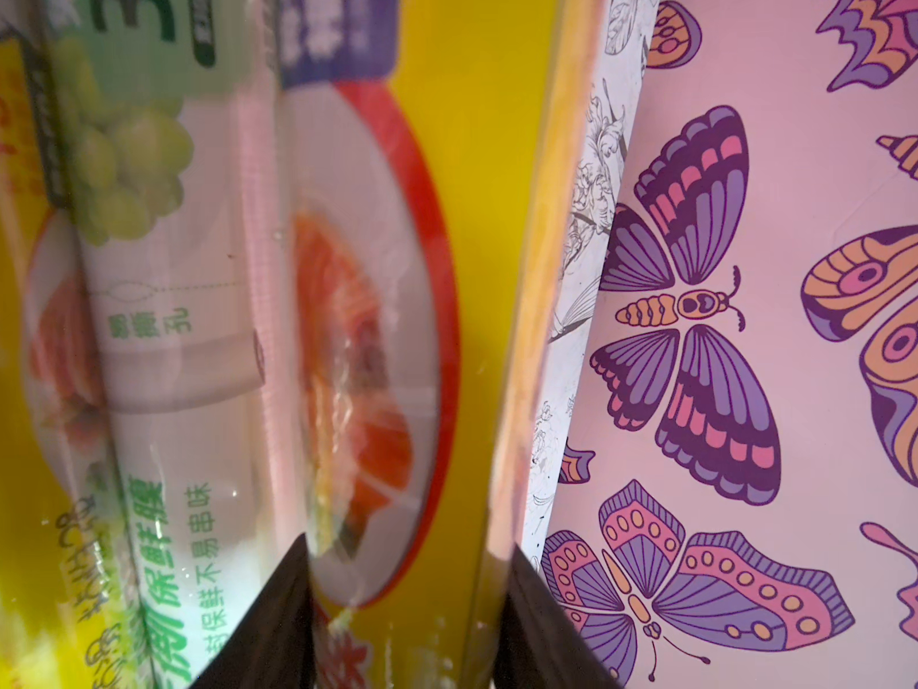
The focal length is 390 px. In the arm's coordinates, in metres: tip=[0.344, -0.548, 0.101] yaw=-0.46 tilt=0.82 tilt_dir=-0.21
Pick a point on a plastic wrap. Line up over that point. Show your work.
Plastic wrap: pixel (6, 594)
Going straight down, the gripper lands at: (304, 474)
Offset right in the image ~ -0.067 m
Offset up in the image ~ 0.010 m (measured parallel to the ground, though from here the point appears below the landing spot)
Image right, in the arm's axes = (cos(yaw), sin(yaw)) = (cos(-0.46), sin(-0.46)) = (0.896, -0.444)
Image up, in the arm's axes = (-sin(yaw), cos(yaw)) = (0.444, 0.896)
Move = offset right * image right + offset up * image up = -0.067 * (0.896, -0.444) + 0.010 * (0.444, 0.896) = (-0.056, 0.039) m
Goal = tip + move = (0.344, -0.548) + (-0.056, 0.039) = (0.288, -0.509) m
Length of the move = sqrt((-0.056)**2 + 0.039**2) = 0.068 m
Lined up to begin with (within 0.02 m)? 0.068 >= 0.02, so no
